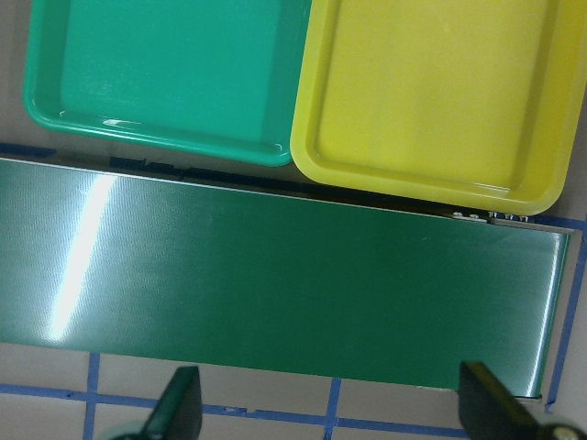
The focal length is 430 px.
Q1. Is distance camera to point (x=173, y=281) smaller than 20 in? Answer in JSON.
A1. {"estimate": true}

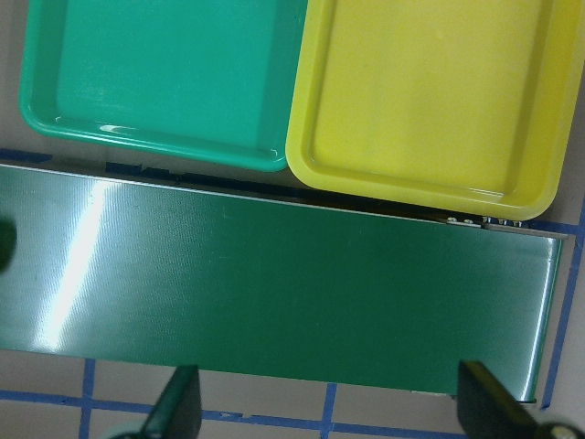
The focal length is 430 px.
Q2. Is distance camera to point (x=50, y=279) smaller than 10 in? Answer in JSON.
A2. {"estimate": false}

